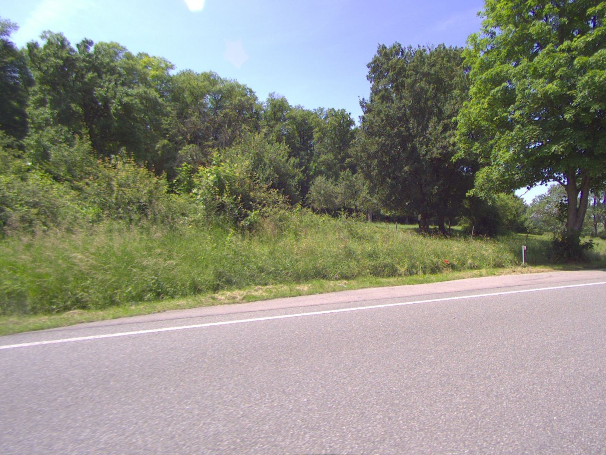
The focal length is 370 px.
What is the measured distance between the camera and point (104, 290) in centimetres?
887

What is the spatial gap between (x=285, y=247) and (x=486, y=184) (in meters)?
12.9

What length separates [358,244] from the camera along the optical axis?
14.9 m

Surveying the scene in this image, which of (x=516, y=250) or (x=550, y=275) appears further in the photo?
(x=516, y=250)

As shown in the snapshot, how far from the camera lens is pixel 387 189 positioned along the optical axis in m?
27.5

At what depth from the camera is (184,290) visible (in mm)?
9769

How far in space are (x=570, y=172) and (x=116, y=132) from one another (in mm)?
32041

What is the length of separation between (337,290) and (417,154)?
20050 millimetres

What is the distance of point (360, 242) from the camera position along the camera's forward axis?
14780 millimetres

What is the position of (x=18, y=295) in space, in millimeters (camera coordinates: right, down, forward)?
(-5969, 1366, 8258)

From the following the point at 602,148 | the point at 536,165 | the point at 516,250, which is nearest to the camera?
the point at 602,148

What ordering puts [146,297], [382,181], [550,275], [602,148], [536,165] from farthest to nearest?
1. [382,181]
2. [536,165]
3. [602,148]
4. [550,275]
5. [146,297]

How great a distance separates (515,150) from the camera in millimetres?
16863

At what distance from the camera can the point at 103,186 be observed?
12.9 meters

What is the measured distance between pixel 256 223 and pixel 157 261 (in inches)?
207

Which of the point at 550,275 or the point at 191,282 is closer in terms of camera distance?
the point at 191,282

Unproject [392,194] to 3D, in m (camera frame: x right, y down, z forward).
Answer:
(6.93, -2.47, 28.45)

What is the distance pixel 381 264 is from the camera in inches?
574

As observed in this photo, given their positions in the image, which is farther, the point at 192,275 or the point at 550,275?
the point at 550,275

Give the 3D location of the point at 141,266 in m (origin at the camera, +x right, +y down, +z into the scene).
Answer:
(-4.17, 0.98, 9.96)

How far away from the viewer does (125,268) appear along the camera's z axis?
9.64m

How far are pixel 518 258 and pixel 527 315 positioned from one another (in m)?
11.3

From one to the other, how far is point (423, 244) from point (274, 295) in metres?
11.1
